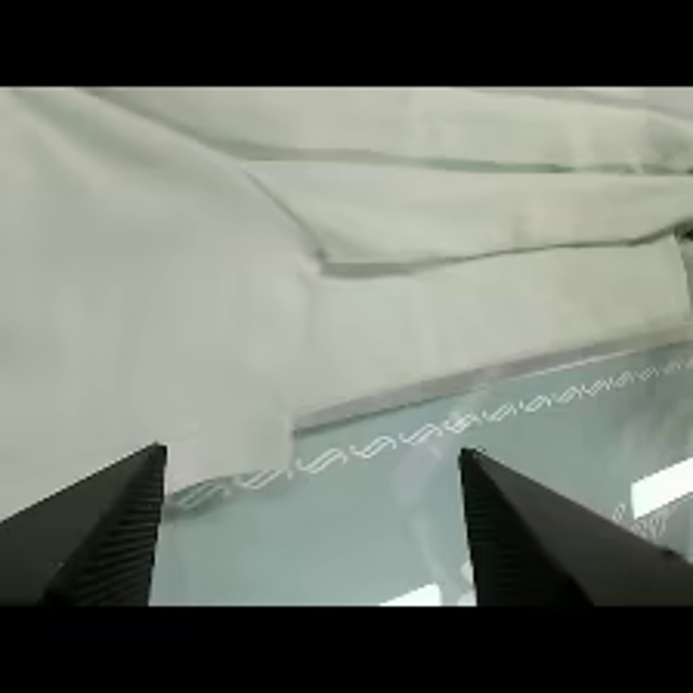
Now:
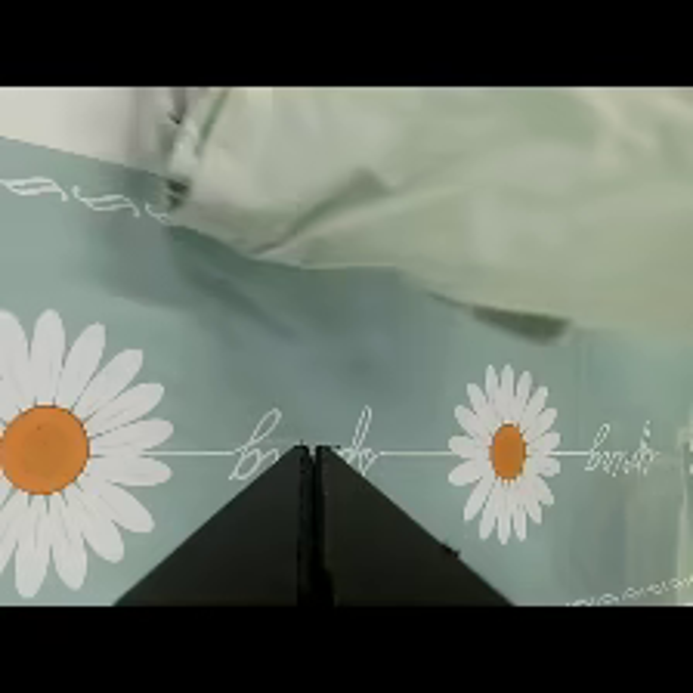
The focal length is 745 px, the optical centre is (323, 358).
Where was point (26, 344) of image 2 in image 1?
out of view
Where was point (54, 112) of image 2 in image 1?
out of view
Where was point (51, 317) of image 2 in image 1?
out of view
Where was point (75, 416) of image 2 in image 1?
out of view
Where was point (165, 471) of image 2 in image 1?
out of view
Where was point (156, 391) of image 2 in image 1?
out of view
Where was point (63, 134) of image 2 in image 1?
out of view
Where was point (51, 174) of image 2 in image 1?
out of view
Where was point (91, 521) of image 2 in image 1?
out of view
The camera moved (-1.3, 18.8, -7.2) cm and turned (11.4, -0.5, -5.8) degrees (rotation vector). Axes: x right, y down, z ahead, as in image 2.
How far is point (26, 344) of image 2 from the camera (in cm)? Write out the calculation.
In image 1: out of view, so can't triangulate
Depth by eye ≈ 31.8 cm
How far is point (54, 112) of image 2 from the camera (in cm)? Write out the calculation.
In image 1: out of view, so can't triangulate
Depth by eye ≈ 33.2 cm
